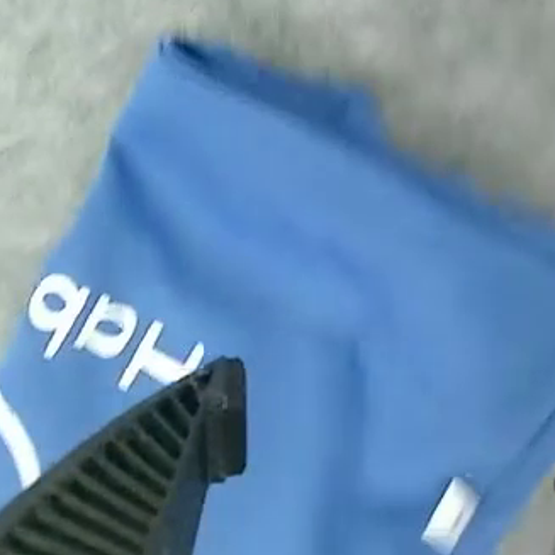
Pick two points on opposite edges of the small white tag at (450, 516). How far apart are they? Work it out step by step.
True span ≈ 2.3 cm
Endpoints: (432, 549), (468, 486)
Span in the image = √((468 - 432)² + (549 - 486)²) = 73 px
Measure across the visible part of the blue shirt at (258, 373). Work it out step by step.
True span ≈ 15.8 cm
Endpoints: (52, 254), (513, 520)
Span in the image = √((513 - 52)² + (520 - 254)²) = 532 px
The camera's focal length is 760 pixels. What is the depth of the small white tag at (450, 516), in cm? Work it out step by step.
Distance from the camera = focal length · true span / span in the image = 760 · 2.3 / 73 = 23.9 cm
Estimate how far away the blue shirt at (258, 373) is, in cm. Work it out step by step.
Distance from the camera = focal length · true span / span in the image = 760 · 15.8 / 532 = 22.6 cm
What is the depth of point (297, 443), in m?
0.231
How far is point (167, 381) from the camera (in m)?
0.230
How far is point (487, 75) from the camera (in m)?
0.211
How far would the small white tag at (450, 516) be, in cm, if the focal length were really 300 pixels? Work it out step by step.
Distance from the camera = focal length · true span / span in the image = 300 · 2.3 / 73 = 9.5 cm
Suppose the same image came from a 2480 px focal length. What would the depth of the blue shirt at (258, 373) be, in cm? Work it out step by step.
Distance from the camera = focal length · true span / span in the image = 2480 · 15.8 / 532 = 73.7 cm
